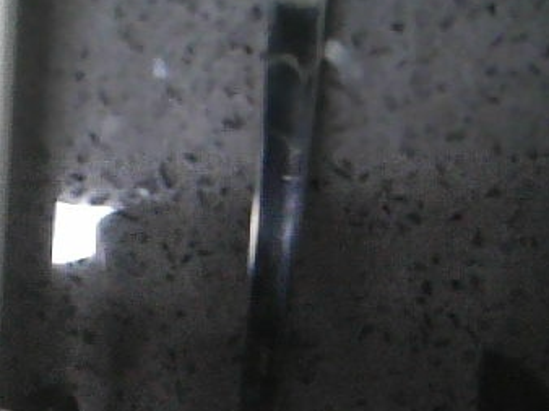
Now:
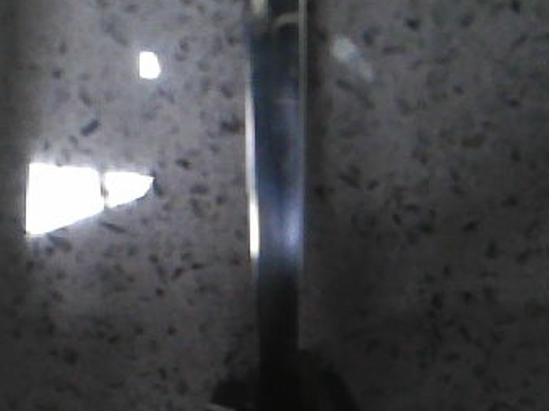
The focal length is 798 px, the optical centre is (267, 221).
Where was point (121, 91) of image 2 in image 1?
[135, 92]
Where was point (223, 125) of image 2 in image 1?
[226, 122]
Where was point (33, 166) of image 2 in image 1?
[57, 160]
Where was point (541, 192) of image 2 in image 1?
[523, 183]
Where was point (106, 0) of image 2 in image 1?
[122, 11]
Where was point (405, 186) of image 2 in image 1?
[393, 178]
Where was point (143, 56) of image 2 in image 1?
[155, 59]
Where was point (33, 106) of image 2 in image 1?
[57, 105]
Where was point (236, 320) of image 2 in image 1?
[239, 304]
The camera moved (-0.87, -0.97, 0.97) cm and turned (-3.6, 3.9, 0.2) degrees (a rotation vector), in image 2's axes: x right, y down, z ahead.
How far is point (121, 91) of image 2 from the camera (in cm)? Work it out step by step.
Same point in image 1: (135, 92)
Lens distortion: small
With the camera's turn undone = (135, 92) rotated by (3.6, -3.9, -0.2) degrees = (76, 38)
Parallax in y = 38 − 91 = -53 px
Pixels from centre = 38 − 221 = -183 px
Depth = (focal length × move down − pixels from centre × move ahead) ÷ parallax = (798 × (-0.97) − (-183) × 0.97) ÷ (-53) = (-774.06 − (-177.51)) ÷ (-53) = -596.55 ÷ (-53) = 11.3 cm
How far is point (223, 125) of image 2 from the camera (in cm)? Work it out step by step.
Same point in image 1: (226, 122)
Lens distortion: small
With the camera's turn undone = (226, 122) rotated by (3.6, -3.9, -0.2) degrees = (170, 70)
Parallax in y = 70 − 125 = -55 px
Pixels from centre = 70 − 221 = -151 px
Depth = (focal length × move down − pixels from centre × move ahead) ÷ parallax = (798 × (-0.97) − (-151) × 0.97) ÷ (-55) = (-774.06 − (-146.47)) ÷ (-55) = -627.59 ÷ (-55) = 11.4 cm
